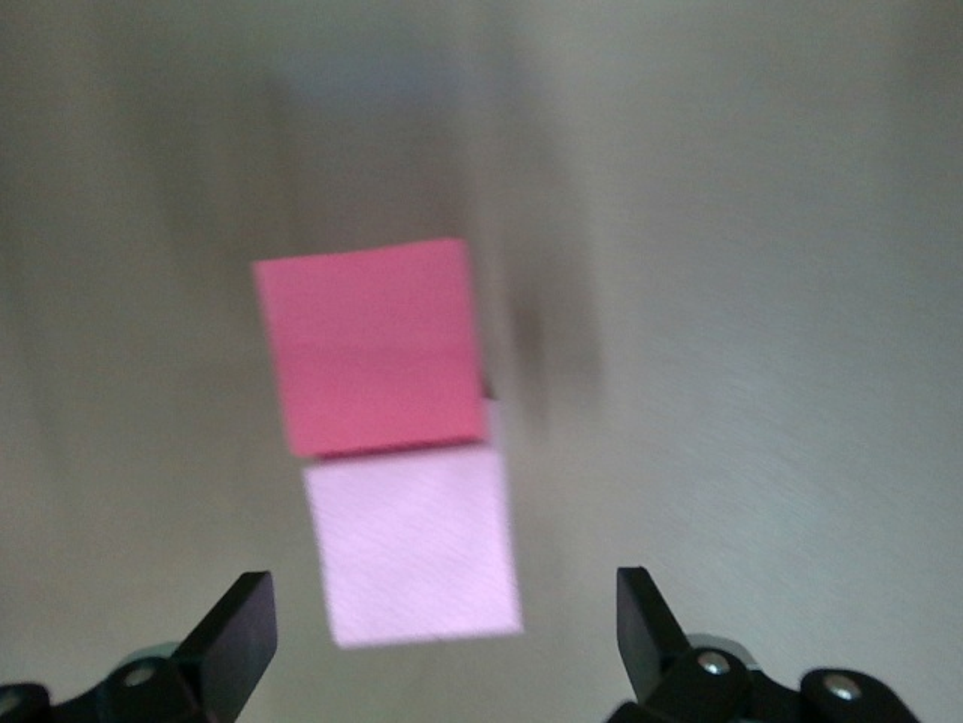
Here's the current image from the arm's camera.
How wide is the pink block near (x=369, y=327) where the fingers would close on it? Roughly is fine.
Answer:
About 0.06 meters
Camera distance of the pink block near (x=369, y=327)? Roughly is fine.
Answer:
About 0.17 meters
